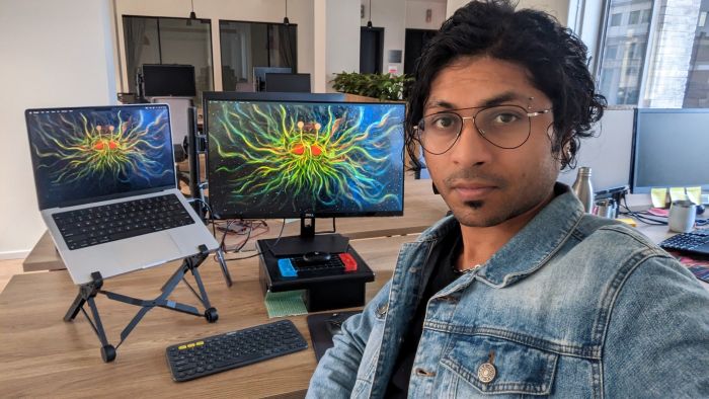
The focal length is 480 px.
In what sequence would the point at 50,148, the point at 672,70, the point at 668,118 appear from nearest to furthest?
the point at 50,148
the point at 668,118
the point at 672,70

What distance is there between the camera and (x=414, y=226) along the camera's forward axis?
2039 mm

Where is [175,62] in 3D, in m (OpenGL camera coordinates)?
(-3.07, 2.36, -8.25)

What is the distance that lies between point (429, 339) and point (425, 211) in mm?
1431

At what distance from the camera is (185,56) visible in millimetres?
8227

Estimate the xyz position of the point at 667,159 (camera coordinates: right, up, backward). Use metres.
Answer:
(1.44, 0.18, -2.21)

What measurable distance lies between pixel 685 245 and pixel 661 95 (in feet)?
6.27

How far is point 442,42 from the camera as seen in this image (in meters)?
0.93

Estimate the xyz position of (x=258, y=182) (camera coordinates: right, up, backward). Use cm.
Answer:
(-28, 5, -143)

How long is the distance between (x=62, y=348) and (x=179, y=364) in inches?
12.4

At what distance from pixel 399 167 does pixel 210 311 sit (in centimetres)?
69

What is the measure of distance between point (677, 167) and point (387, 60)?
770 cm

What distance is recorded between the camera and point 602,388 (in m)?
0.64

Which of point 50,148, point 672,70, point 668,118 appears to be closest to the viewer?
point 50,148

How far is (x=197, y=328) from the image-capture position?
127cm

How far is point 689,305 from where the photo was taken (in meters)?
0.60

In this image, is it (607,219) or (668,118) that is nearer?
(607,219)

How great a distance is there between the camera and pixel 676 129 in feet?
7.16

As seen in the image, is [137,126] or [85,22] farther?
[85,22]

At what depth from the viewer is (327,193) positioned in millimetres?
1468

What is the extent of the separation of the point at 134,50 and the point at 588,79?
8.34 metres

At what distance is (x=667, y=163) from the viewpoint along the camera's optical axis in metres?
2.21

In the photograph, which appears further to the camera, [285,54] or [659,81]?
[285,54]
